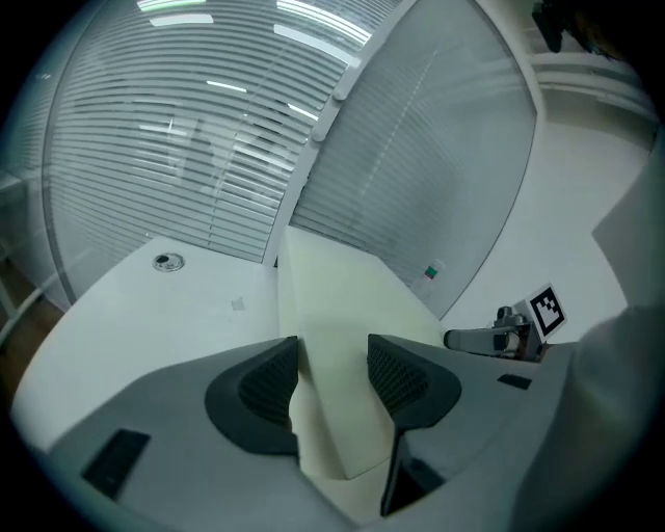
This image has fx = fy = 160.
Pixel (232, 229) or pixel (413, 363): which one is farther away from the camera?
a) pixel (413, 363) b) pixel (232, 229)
b)
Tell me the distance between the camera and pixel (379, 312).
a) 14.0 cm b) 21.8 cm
a)
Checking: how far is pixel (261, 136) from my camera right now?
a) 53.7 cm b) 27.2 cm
b)
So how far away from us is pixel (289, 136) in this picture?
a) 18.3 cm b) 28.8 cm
b)
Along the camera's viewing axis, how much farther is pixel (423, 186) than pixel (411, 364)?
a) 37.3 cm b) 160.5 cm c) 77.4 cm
a)
